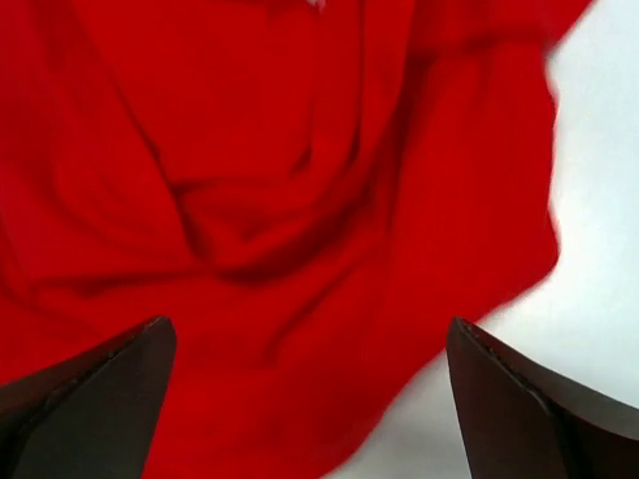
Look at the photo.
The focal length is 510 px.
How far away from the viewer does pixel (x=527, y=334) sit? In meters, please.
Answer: 0.262 m
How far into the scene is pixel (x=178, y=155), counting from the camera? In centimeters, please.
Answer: 31.8 cm
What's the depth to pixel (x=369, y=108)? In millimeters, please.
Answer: 279 mm
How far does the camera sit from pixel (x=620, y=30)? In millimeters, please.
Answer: 267 mm
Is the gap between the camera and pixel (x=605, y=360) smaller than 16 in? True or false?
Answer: true
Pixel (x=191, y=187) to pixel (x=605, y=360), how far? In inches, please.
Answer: 9.9 in
